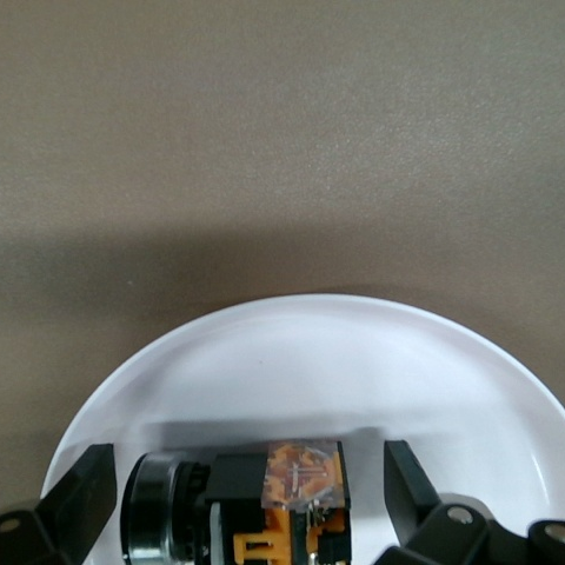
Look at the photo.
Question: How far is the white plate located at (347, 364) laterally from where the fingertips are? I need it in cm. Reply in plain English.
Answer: With respect to the gripper tips, the lateral displacement of the white plate located at (347, 364) is 3.3 cm right.

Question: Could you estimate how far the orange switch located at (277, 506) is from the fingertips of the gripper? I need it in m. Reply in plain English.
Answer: Measured from the fingertips, the orange switch located at (277, 506) is 0.039 m away.

